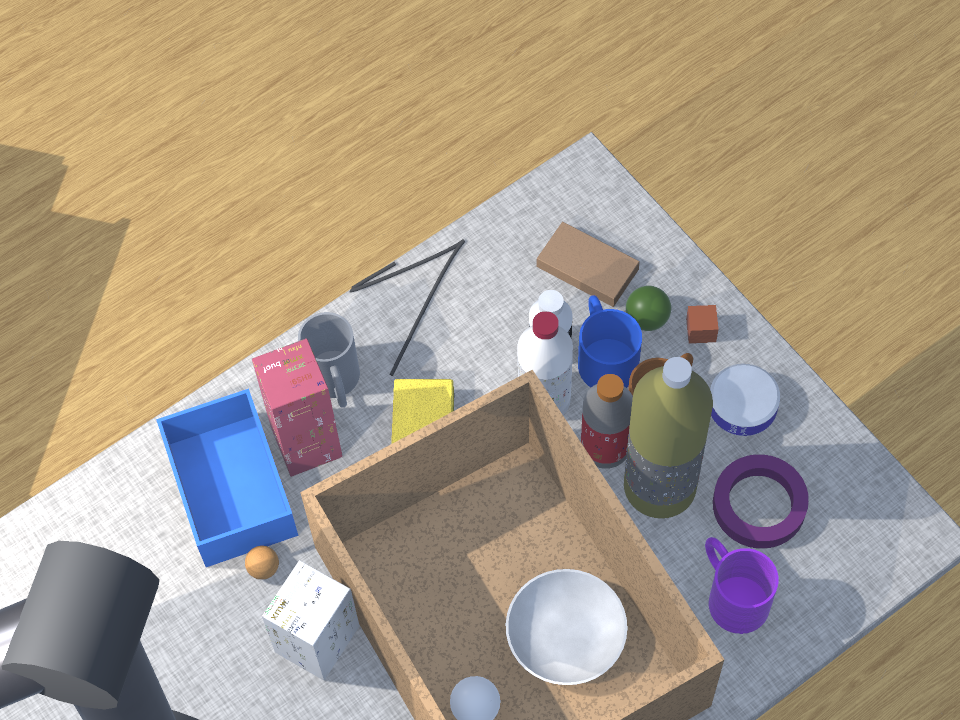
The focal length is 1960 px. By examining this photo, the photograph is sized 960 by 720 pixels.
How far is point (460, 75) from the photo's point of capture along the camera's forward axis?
357.7 centimetres

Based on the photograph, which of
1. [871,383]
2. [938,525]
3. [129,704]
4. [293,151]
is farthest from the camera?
[293,151]

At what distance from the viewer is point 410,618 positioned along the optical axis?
229.0cm

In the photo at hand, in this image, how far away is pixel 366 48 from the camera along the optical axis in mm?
3609

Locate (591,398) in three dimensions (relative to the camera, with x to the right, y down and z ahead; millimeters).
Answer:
(129, 44, 2266)

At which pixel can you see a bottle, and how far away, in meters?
(667, 439), 2.140 meters

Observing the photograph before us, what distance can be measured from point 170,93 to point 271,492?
4.611 ft

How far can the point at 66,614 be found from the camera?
1.633 meters

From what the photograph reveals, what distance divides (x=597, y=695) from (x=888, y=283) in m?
1.357

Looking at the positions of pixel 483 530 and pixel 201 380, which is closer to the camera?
pixel 483 530

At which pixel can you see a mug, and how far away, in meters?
(333, 352), 2.448 meters

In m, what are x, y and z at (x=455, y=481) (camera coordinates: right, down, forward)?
(-0.030, 0.146, 2.365)

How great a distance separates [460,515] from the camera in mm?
2346

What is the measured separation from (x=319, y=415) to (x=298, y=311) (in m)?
1.117

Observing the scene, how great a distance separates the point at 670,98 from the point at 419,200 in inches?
19.55

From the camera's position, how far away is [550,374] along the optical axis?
2.286m

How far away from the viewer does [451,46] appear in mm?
3607

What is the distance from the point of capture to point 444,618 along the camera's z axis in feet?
7.509

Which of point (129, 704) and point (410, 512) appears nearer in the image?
point (129, 704)
